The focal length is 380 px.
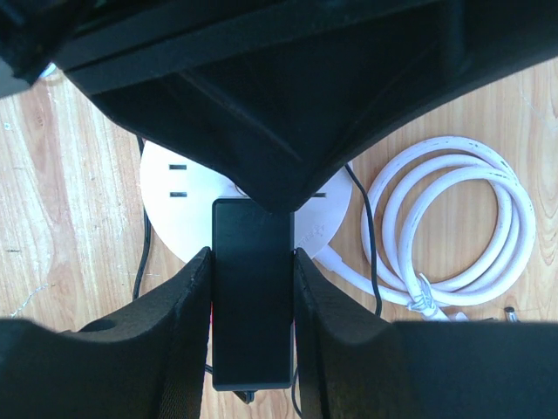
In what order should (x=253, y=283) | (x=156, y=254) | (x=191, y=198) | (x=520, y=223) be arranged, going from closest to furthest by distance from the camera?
(x=253, y=283) → (x=191, y=198) → (x=156, y=254) → (x=520, y=223)

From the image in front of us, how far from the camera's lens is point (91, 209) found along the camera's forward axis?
0.641ft

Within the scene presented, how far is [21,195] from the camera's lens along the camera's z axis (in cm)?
18.9

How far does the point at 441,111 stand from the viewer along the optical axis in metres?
0.21

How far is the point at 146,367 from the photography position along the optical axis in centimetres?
6.5

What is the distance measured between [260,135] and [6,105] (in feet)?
0.52

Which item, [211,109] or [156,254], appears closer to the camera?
[211,109]

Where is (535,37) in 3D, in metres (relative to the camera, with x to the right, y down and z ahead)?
(0.033, -0.022, 0.048)

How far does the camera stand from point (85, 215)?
7.70 inches

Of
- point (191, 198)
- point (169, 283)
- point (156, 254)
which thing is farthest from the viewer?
point (156, 254)

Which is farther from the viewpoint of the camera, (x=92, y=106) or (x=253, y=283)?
(x=92, y=106)

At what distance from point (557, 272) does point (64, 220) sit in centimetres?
30.4

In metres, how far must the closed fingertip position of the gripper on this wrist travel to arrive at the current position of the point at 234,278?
0.02

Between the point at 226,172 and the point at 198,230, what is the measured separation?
2.97 inches

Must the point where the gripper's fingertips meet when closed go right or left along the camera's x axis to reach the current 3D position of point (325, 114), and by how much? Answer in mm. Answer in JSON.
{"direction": "right", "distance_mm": 20}

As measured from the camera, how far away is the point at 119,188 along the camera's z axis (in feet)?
0.64

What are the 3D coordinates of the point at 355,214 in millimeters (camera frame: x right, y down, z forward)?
(44, 3, 219)

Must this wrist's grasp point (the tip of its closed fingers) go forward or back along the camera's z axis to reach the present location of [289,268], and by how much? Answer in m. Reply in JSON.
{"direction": "back", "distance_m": 0.018}

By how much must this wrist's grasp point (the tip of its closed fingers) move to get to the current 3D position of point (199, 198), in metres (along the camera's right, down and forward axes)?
(-0.027, -0.024, 0.024)

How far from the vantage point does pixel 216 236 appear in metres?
0.13

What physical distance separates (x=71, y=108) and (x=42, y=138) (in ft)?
0.07

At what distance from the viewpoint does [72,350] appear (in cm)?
4.4

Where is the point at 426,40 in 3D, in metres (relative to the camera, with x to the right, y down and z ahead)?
(0.024, -0.028, 0.062)

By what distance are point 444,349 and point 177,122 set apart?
0.07 metres

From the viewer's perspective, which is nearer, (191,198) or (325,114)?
(325,114)

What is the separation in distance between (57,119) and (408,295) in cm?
21.3

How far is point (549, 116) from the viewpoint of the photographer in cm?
22.4
